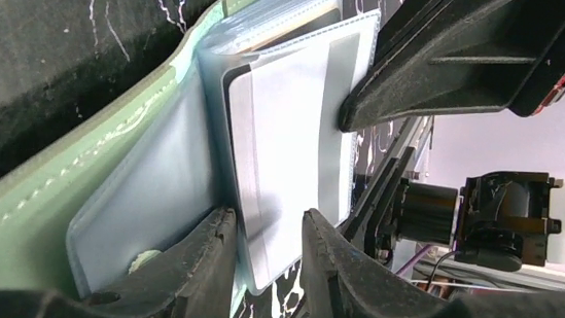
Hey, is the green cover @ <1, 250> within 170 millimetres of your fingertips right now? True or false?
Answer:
True
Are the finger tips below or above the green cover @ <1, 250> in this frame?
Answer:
Above
